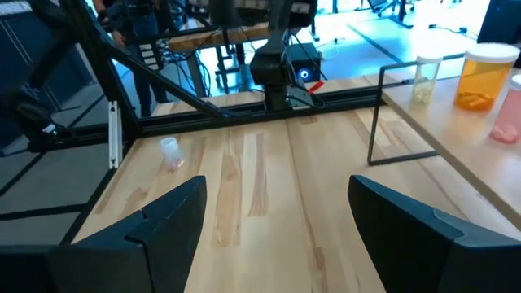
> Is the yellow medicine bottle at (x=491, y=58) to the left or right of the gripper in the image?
right
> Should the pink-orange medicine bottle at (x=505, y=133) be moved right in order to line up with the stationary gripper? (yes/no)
no
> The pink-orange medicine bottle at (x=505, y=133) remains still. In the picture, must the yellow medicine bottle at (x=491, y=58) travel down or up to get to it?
down
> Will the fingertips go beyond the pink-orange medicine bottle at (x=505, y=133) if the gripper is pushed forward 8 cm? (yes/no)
no
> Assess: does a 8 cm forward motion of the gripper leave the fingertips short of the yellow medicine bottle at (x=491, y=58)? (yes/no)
yes
